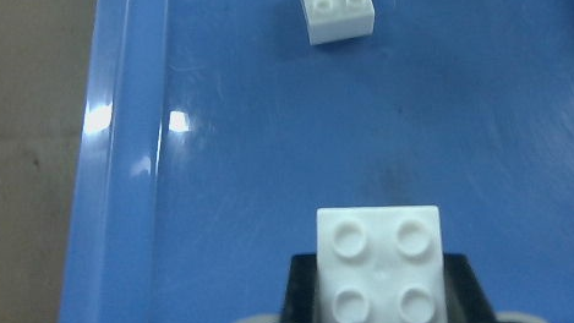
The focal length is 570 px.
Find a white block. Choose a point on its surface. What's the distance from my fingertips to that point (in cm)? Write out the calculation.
Where the fingertips would meet: at (378, 289), depth ≈ 16.0 cm
White block: at (381, 291), depth ≈ 14.3 cm
Ahead = object depth − fingertip depth = 14.3 − 16.0 = -1.7 cm
Right of the fingertips ≈ -0.1 cm
Down from the fingertips ≈ -0.6 cm
Total distance = √(ahead² + right² + down²) = √((-1.7)² + (-0.1)² + (-0.6)²) = 1.8 cm
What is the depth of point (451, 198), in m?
0.254
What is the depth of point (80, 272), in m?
0.211
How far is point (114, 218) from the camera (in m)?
0.229
